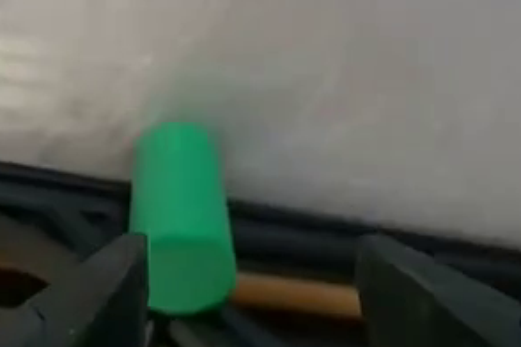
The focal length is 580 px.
Camera distance of the green block at pixel column 181, row 218?

15.7 cm

What's the minimum gripper opening that fits around the green block at pixel column 181, row 218?

2.8 cm

